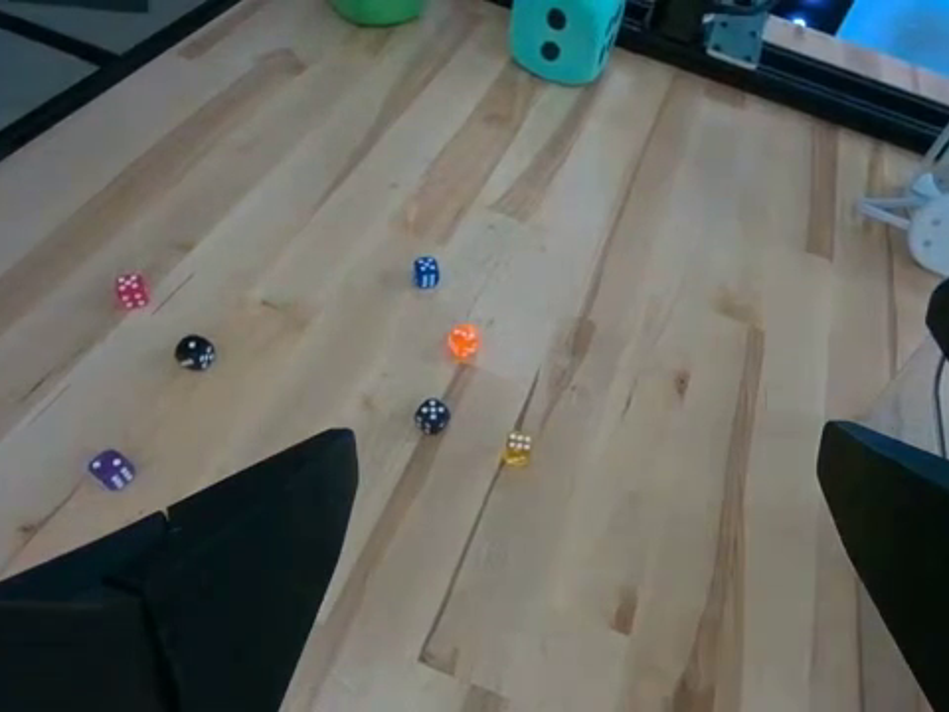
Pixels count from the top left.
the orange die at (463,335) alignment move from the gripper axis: Left: 0.056m / down: 0.066m.
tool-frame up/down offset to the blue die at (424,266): Down: 0.034m.
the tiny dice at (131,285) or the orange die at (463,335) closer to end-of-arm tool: The orange die.
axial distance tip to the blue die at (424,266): 0.291m.
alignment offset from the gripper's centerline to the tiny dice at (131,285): Left: 0.235m / down: 0.033m.
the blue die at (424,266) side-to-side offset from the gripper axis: Left: 0.083m.
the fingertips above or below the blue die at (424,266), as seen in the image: Below.
